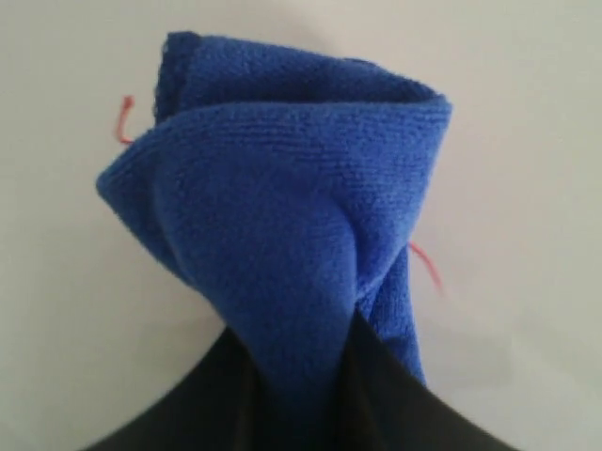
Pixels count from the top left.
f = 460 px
(1) Checking: how far is the cloth seen at (282,216) from my camera right now? Give it in cm. Number only.
Solution: 8.3
(2) Can you tell how far point (335,50) is from the camera? Give it in cm. Number only.
Solution: 14.3
(3) Compute the depth of point (245,427) in camera coordinates. Give it in cm. Number only.
Solution: 6.8
(4) From the camera's viewpoint, is point (285,43) closer in than point (250,370)? Return a boolean.
Solution: false
(5) Point (389,190) — depth? Give it in cm. Number only.
Solution: 9.2
(6) Could you tell me how far apart point (78,191) and the cloth seen at (282,216) really are? Give it in cm. Number only.
Solution: 9.0
(7) distance from point (335,50) to point (245,427)? Give it in cm. Number only.
Solution: 11.1
